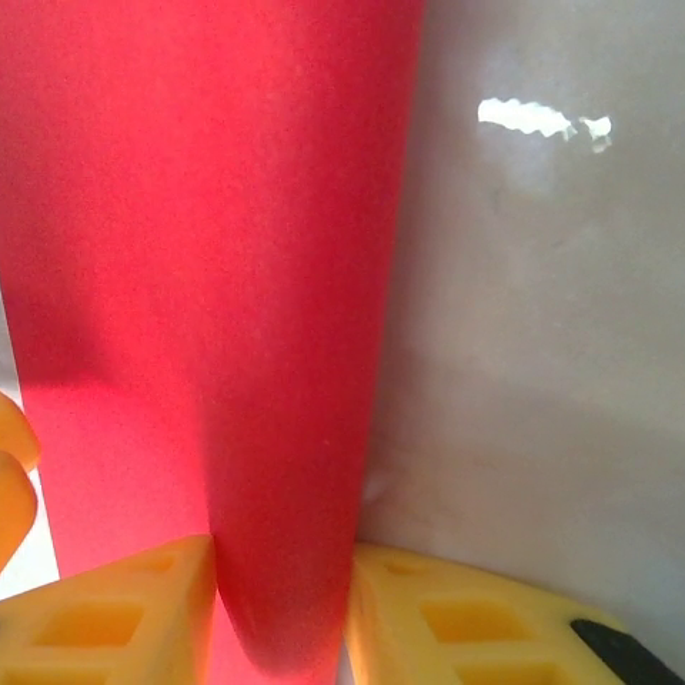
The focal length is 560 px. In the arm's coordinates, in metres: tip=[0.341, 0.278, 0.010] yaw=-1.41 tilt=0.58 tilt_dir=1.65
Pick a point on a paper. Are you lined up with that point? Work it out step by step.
Paper: pixel (281, 357)
Where the gripper would land: (285, 560)
Error right in the image ≈ 0.006 m
Error up in the image ≈ 0.043 m
Image right, in the arm's axes = (cos(yaw), sin(yaw)) = (cos(-1.41), sin(-1.41)) = (0.160, -0.987)
Image up, in the arm's axes = (-sin(yaw), cos(yaw)) = (0.987, 0.160)
Move = error right × image right + error up × image up = 0.006 × (0.160, -0.987) + 0.043 × (0.987, 0.160) = (0.043, 0.001) m
Goal = tip + move = (0.341, 0.278) + (0.043, 0.001) = (0.384, 0.279) m
Length of the move = √(0.043² + 0.001²) = 0.043 m
Lined up (within 0.02 m)? 0.043 ≥ 0.02, so no
